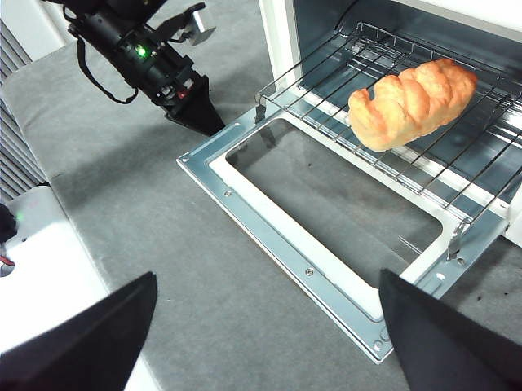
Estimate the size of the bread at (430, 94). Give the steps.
Real span ≈ 11.0 cm
Edges: (352, 128), (475, 76)
Span in pixels = √((475 - 352)² + (128 - 76)²) = 134 px
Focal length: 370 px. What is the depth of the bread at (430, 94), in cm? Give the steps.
Depth = focal length × real span / span in pixels = 370 × 11.0 / 134 = 30.4 cm
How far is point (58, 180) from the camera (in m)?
0.493
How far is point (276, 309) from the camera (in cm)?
34.2
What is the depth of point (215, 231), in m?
0.405
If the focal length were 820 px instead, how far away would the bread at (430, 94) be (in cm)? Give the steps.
Depth = focal length × real span / span in pixels = 820 × 11.0 / 134 = 67.3 cm
